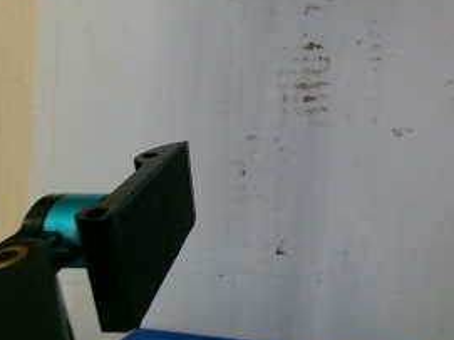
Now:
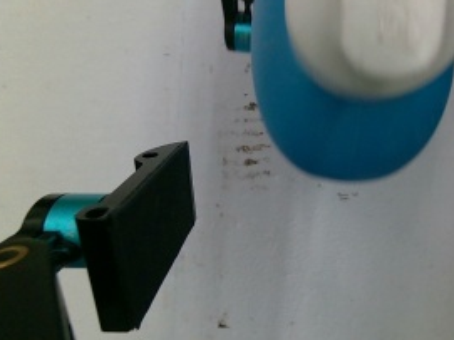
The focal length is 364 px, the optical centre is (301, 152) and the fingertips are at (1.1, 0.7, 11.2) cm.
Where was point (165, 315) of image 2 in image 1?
[227, 241]
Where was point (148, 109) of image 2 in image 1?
[213, 50]
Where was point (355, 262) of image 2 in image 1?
[408, 195]
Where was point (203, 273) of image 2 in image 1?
[263, 203]
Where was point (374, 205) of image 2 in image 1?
[427, 141]
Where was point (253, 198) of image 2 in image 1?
[311, 133]
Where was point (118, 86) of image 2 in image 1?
[186, 29]
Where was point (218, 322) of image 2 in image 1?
[276, 249]
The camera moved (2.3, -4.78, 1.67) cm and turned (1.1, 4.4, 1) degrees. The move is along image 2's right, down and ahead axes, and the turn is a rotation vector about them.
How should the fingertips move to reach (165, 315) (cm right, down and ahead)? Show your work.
Same point in image 1: (227, 241)
Lens distortion: small
Corrected for the turn = (227, 241) rotated by (-1.1, -4.4, -1) degrees = (199, 252)
Parallax in y = 252 - 315 = -63 px
Pixels from centre = 252 - 152 = 100 px
Depth = (focal length × move down - pixels from centre × move ahead) / parallax = (364 × (-4.78) - 100 × 1.67) / (-63) = (-1739.92 - 167) / (-63) = -1906.92 / (-63) = 30.3 cm
Right of the camera ≈ -11.5 cm
Down from the camera ≈ 13.7 cm
Offset = (right, down, depth) - fingertips = (-11.5, 13.7, 30.3) - (1.1, 0.7, 11.2) = (-12.6, 13.0, 19.1) cm
Would closing now pinch that exact spot? no
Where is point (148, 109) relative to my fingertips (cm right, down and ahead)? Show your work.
Same point in image 1: (213, 50)
Lens distortion: small
Corrected for the turn = (213, 50) rotated by (-1.1, -4.4, -1) degrees = (182, 57)
Parallax in y = 57 - 109 = -52 px
Pixels from centre = 57 - 152 = -95 px
Depth = (focal length × move down - pixels from centre × move ahead) / parallax = (364 × (-4.78) - (-95) × 1.67) / (-52) = (-1739.92 - (-158.65)) / (-52) = -1581.27 / (-52) = 30.4 cm
Right of the camera = (x - centre x) × depth / focal length = (148 - 301) × 30.4 / 364 = -12.8 cm
Down from the camera = (y - centre y) × depth / focal length = (109 - 152) × 30.4 / 364 = -3.6 cm
Offset = (right, down, depth) - fingertips = (-12.8, -3.6, 30.4) - (1.1, 0.7, 11.2) = (-13.9, -4.3, 19.2) cm
Would closing now pinch that exact spot? no
